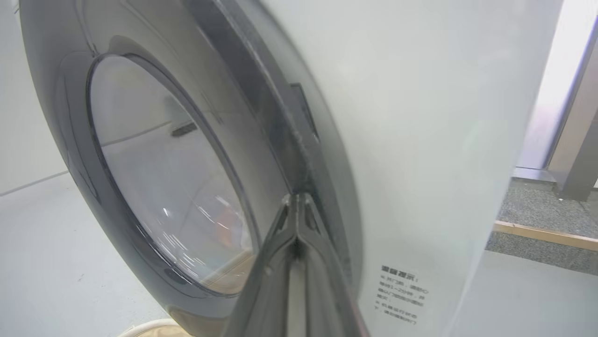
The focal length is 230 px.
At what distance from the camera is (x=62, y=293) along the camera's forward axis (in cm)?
51.7

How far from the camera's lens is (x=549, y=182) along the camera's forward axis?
0.86m
